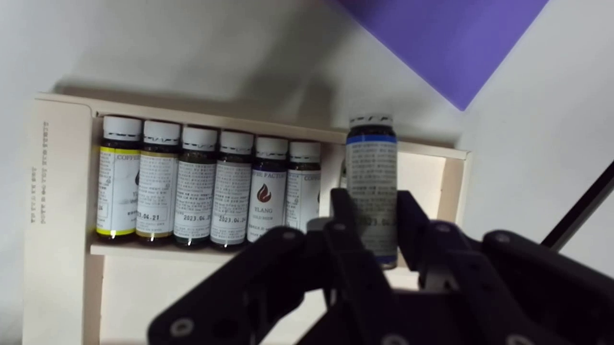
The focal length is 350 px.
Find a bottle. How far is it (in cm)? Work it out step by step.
Position in the image: (371, 163)
Endpoints: (348, 192), (396, 192)
Size in the image = 396 - 348 = 48 px
Actual size ≈ 2.2 cm
Depth = focal length · actual size / size in the image = 350 · 2.2 / 48 = 16.0 cm
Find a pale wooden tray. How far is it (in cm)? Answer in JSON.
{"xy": [58, 225], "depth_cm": 21.9}
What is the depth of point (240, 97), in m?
0.245
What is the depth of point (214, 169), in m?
0.233
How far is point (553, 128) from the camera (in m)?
0.284
